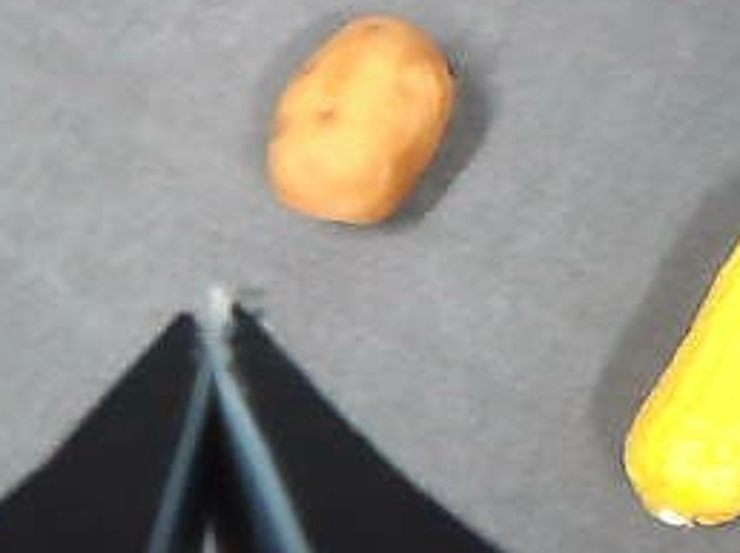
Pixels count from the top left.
- Please say which way the yellow corn cob must be moved horizontally for it to be centred in this photo.
- Left
- Which direction, right or left, would a robot push the yellow corn cob to get it to the potato?
- Left
- Ignoring horizontal offset, is the potato down or up from the yellow corn cob in the frame?
- Up
- Is the potato narrow enough to be grasped by fingers that can open only to 3 cm?
- No
